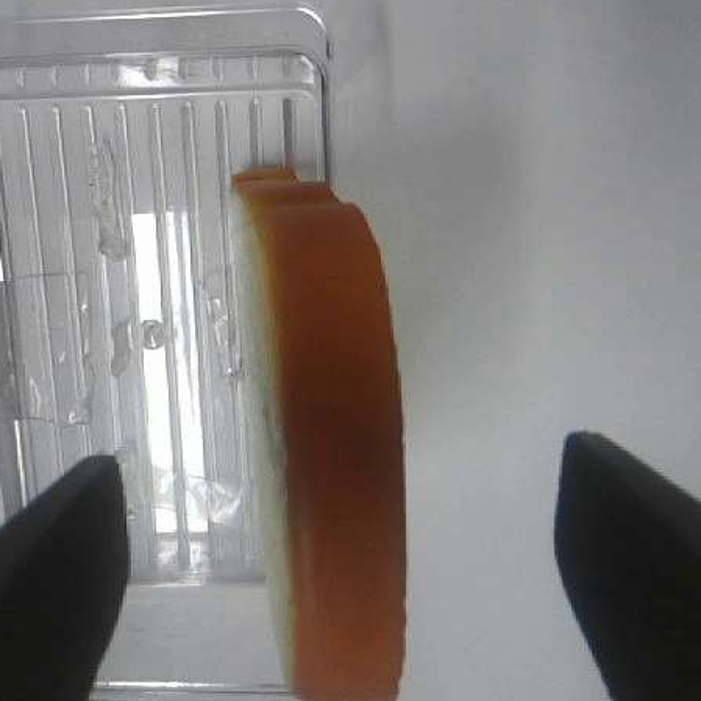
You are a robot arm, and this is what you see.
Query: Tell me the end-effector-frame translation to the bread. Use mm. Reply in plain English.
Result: The fingertips need to go 1 millimeter to the left, 17 millimeters up and 7 millimeters forward.
